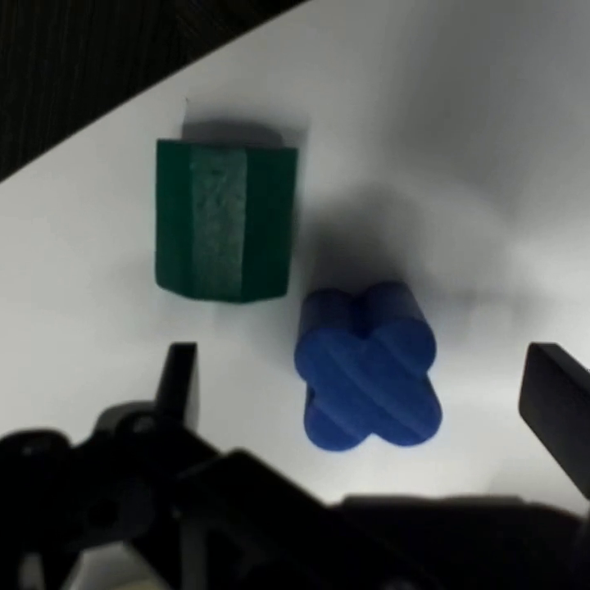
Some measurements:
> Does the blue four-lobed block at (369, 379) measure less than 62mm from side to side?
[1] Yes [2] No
[1] Yes
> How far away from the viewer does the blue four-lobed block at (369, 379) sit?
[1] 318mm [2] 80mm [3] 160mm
[3] 160mm
